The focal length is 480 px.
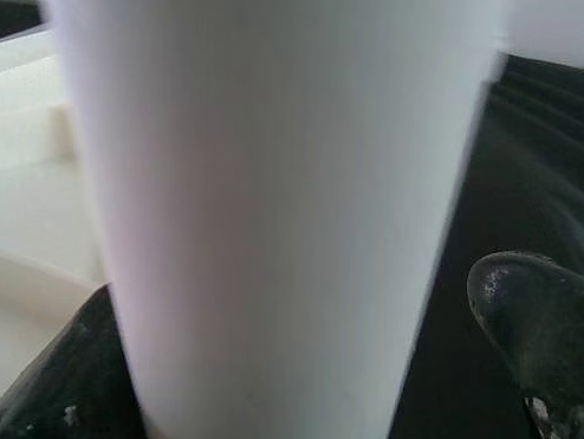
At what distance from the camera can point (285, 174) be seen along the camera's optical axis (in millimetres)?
53

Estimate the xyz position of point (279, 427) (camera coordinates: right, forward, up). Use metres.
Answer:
(-0.002, 0.059, -0.026)

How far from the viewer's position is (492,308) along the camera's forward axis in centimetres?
8.7

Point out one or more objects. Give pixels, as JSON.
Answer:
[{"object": "white tube", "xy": [276, 224]}]

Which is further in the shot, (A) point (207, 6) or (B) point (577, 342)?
(B) point (577, 342)

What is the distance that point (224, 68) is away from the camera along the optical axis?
0.162ft

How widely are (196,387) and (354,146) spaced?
0.036m

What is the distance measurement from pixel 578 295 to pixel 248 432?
0.051 meters

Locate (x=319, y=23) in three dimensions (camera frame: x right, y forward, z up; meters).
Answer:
(0.003, 0.047, 0.019)

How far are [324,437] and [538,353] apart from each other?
38mm

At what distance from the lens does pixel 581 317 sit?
0.068 m

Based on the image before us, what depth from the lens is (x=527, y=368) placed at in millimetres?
77

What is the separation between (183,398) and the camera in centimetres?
6.2

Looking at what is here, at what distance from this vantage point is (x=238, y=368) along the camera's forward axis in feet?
0.190

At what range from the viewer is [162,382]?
0.205 ft
